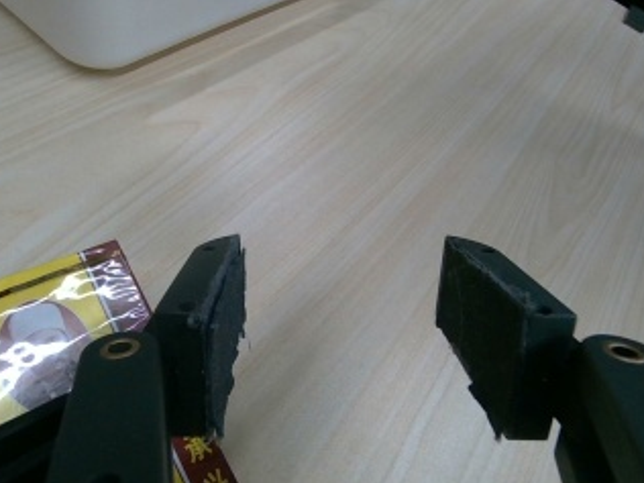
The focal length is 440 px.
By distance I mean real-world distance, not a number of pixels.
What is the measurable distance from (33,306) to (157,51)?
154mm

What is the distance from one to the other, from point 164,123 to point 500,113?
0.677 feet

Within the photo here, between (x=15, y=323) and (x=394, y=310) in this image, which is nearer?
(x=15, y=323)

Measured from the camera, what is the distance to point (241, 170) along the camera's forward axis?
0.199 metres

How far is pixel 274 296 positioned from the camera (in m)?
0.172

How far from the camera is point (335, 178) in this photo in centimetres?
21.4

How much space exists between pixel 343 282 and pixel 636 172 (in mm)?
234

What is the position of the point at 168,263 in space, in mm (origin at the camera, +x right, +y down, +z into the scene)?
(-59, 9, 166)

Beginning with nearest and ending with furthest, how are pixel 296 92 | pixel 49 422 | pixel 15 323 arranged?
1. pixel 49 422
2. pixel 15 323
3. pixel 296 92

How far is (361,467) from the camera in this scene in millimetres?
149

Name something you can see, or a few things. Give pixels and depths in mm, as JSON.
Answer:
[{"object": "white tub", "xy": [127, 29], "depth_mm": 187}]

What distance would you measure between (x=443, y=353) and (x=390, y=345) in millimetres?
23

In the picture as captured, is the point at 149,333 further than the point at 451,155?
No

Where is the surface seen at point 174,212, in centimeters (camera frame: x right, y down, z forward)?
(-6.0, -1.2, 17.8)

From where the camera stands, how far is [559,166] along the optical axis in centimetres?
27.3

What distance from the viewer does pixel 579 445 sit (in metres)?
0.066

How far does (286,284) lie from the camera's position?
17.6 centimetres

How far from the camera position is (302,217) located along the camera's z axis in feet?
0.644
